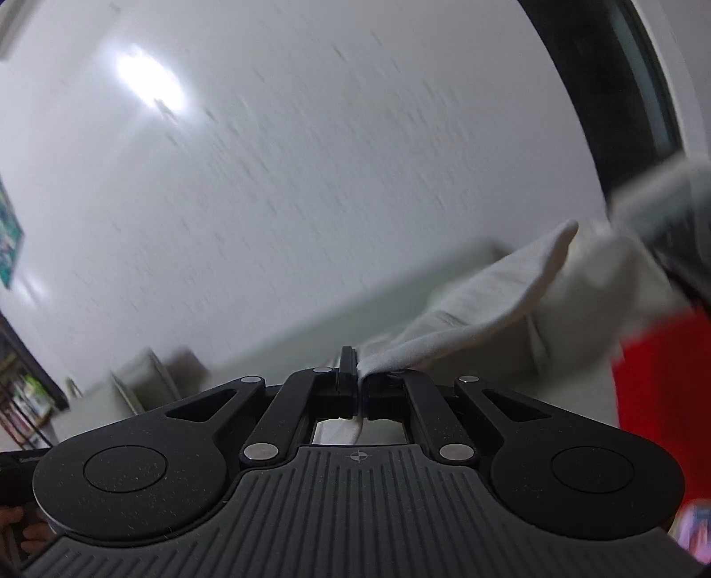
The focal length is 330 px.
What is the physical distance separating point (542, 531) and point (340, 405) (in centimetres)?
6.8

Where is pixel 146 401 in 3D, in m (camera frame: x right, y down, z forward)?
(-0.629, 0.338, 0.791)

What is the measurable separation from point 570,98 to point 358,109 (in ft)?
1.547

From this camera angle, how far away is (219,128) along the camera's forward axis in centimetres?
60.2

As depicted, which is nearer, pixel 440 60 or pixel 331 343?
pixel 440 60

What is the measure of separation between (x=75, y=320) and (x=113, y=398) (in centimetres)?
48.3

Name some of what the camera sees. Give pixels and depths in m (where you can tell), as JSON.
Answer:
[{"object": "white textured wall", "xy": [333, 156], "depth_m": 0.626}, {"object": "red garment", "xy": [662, 369]}]

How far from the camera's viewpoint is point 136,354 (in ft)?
3.042

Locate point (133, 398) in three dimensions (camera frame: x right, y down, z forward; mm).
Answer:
(-641, 315, 741)

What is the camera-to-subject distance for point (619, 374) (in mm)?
412

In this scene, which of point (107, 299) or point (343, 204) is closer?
point (343, 204)

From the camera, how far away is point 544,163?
0.596 m

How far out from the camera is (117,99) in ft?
1.817

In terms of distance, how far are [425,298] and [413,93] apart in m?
0.420

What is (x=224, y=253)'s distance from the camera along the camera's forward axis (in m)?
0.739

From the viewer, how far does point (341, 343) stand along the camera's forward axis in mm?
734

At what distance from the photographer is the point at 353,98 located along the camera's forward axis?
570 mm
